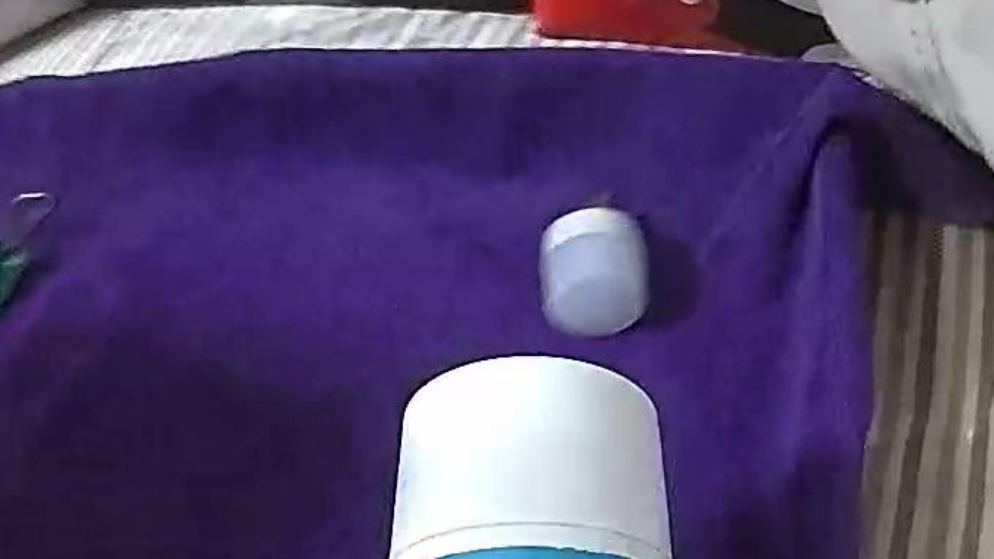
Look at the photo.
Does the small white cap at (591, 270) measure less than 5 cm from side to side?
Yes
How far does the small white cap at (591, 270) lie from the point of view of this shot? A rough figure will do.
20 cm
